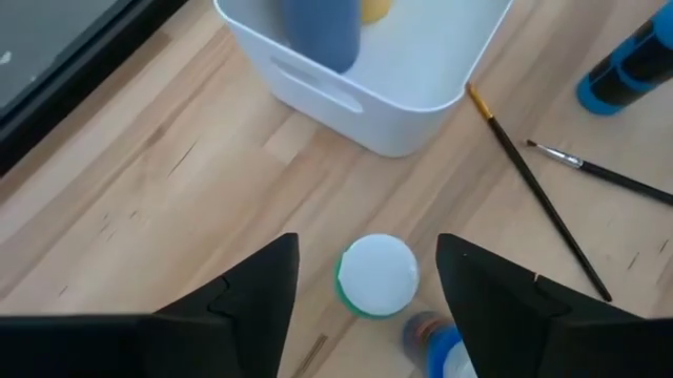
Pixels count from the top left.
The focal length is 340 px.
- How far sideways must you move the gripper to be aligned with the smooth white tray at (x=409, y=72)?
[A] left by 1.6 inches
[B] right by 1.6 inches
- B
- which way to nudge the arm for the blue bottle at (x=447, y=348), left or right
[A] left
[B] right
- B
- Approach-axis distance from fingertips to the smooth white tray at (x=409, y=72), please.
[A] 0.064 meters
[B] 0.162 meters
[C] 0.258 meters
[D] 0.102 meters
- B
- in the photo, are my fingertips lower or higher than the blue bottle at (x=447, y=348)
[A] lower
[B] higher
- B
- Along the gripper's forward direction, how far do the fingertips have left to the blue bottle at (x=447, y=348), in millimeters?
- 6 millimeters
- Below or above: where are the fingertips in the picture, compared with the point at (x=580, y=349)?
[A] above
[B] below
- A
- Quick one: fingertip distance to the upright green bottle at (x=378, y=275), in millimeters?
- 10 millimeters
